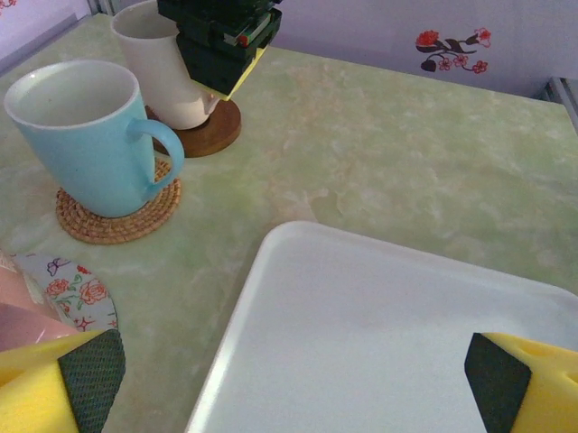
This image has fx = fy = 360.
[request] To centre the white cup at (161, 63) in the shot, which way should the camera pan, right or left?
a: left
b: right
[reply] a
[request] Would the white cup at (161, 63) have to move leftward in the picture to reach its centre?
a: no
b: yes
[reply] a
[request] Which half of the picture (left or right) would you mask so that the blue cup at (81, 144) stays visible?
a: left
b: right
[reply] b
